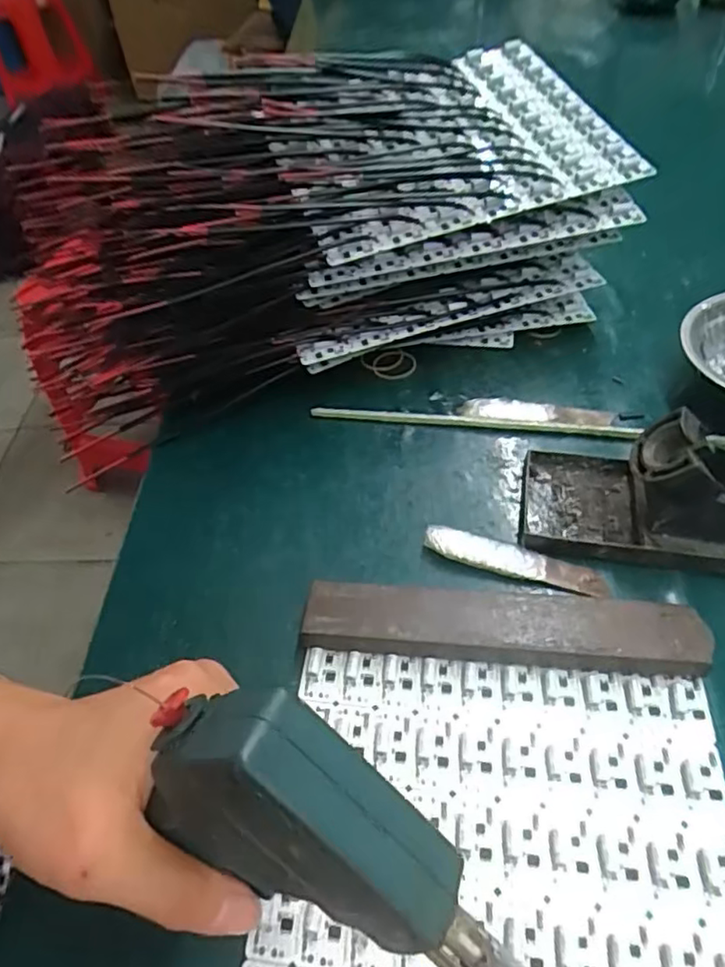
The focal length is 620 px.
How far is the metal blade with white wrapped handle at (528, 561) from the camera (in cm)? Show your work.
Endpoints: (424, 537), (610, 589)
Physical span ≈ 11.0 cm
Span in the image = √((610 - 424)² + (589 - 537)²) = 193 px
Distance = focal length × physical span / span in the image = 620 × 11.0 / 193 = 35.3 cm
